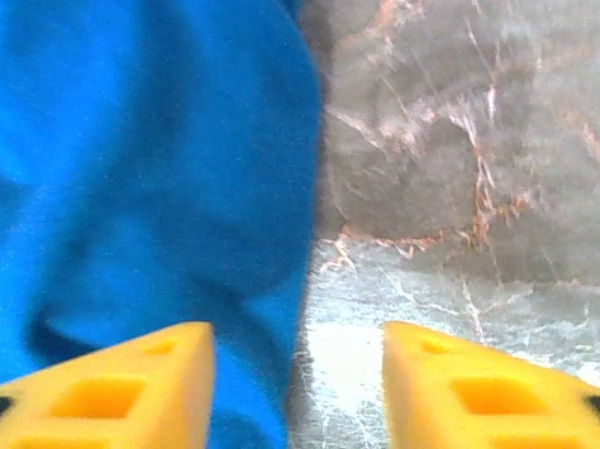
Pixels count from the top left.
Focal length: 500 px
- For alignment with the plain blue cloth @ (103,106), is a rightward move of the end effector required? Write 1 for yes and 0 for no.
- 0
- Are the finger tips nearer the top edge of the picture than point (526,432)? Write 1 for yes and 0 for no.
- 1
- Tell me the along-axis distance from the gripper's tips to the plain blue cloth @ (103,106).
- Around 1.2 inches
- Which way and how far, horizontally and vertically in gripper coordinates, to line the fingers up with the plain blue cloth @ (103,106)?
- Left 1.6 inches and up 1.4 inches
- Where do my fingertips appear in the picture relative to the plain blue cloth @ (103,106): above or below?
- Below
